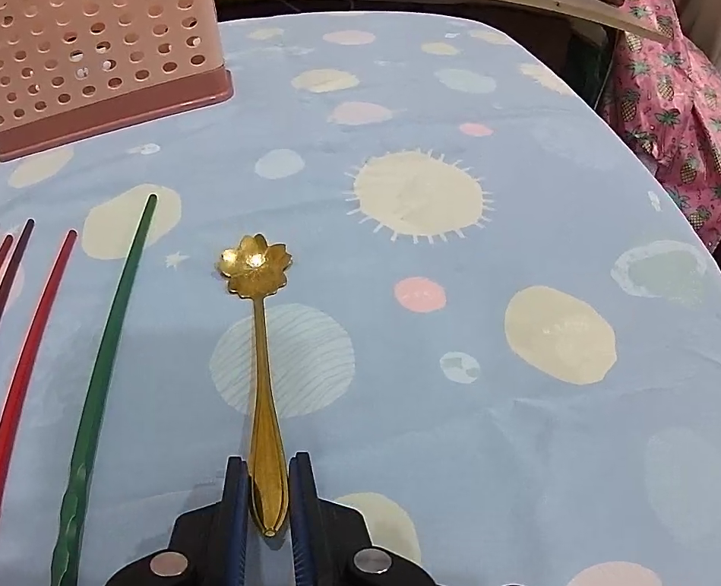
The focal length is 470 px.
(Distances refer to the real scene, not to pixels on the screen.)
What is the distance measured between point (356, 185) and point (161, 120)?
0.498 feet

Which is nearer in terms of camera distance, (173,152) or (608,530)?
(608,530)

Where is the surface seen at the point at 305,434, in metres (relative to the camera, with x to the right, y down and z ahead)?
(-0.016, 0.043, 0.139)

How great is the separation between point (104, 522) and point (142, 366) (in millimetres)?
58

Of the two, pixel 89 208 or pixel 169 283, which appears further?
pixel 89 208

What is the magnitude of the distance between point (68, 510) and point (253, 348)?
0.275 feet

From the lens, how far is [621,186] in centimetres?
24.0

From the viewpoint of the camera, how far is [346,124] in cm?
26.4

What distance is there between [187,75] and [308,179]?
13.6 centimetres

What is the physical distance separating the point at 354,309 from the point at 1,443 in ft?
0.459

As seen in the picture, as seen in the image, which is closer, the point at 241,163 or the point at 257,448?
the point at 257,448

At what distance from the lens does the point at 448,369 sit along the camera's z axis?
156 mm

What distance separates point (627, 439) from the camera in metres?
0.139

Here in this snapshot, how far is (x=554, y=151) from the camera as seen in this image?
10.14 inches

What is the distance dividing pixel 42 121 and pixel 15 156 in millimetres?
37

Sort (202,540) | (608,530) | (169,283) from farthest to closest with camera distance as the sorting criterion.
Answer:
(169,283) → (608,530) → (202,540)

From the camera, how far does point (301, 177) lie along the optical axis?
0.226 meters

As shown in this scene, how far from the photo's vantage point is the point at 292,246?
19.3 cm

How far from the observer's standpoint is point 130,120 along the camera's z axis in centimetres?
27.9

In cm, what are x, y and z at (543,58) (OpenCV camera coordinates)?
(32.7, -40.1, 69.2)

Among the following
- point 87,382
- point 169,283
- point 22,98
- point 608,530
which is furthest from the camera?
point 22,98

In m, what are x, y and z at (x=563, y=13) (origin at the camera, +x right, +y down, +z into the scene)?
(0.299, -0.391, 0.528)

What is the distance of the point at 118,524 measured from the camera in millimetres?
115
